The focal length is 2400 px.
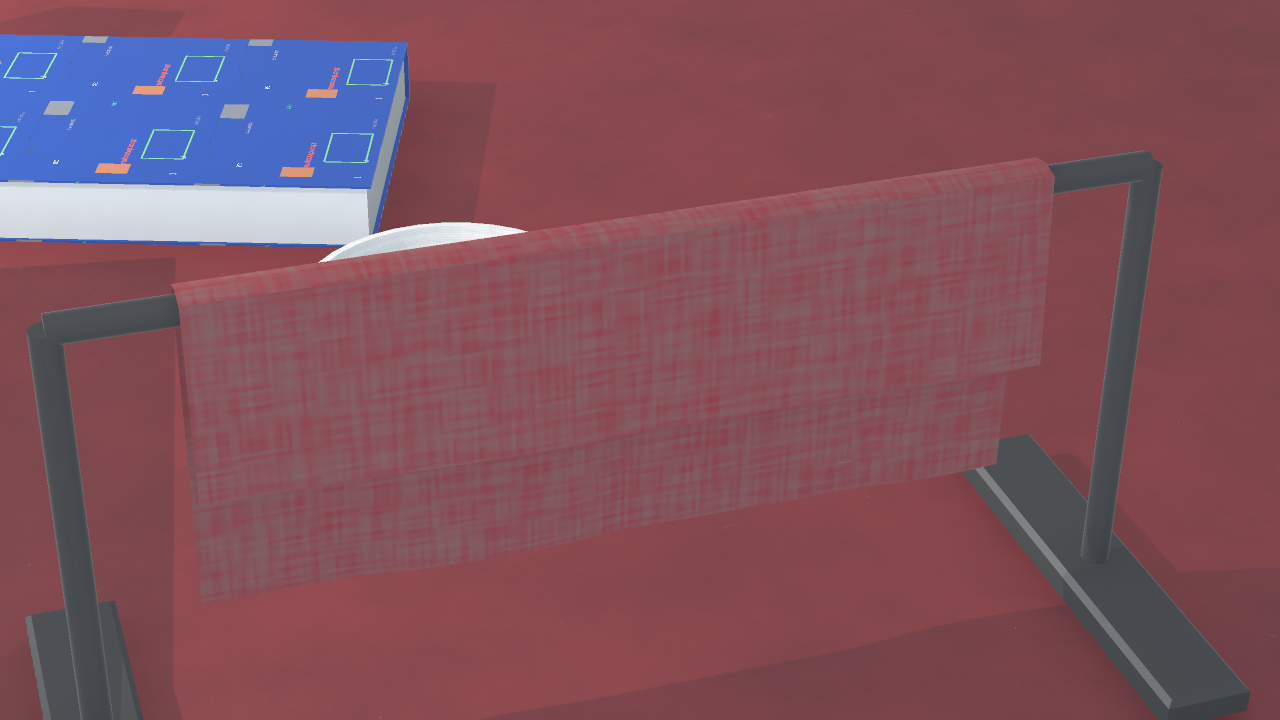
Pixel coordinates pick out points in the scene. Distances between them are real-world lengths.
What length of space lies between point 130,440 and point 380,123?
23.2 centimetres

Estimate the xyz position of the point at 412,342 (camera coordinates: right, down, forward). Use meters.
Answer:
(-0.066, -0.005, 0.698)

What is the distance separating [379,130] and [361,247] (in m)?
0.111

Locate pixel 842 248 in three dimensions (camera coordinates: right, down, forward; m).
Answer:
(0.062, -0.034, 0.730)

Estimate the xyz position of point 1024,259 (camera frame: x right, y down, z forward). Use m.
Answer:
(0.121, -0.032, 0.754)

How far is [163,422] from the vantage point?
930 millimetres

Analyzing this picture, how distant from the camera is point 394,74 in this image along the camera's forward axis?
3.719 feet

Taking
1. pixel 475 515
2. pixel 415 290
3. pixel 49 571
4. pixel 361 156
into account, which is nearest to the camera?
pixel 415 290

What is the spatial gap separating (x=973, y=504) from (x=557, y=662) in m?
0.179

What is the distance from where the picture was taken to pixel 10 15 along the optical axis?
4.144ft

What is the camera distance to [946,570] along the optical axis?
853 millimetres

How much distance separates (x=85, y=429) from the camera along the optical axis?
92.5 cm

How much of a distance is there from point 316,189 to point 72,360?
135mm

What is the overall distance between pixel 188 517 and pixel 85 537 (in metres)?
0.175

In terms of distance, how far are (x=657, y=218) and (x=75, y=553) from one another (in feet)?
0.646

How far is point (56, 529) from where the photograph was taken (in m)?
0.698

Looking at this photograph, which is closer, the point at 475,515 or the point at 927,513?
the point at 475,515

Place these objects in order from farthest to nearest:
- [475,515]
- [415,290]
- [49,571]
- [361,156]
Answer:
[361,156] > [49,571] > [475,515] > [415,290]

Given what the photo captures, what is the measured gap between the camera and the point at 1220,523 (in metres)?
0.880

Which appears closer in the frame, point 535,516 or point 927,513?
point 535,516

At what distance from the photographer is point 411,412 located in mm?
708

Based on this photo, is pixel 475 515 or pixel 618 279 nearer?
pixel 618 279

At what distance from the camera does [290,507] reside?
2.420 feet
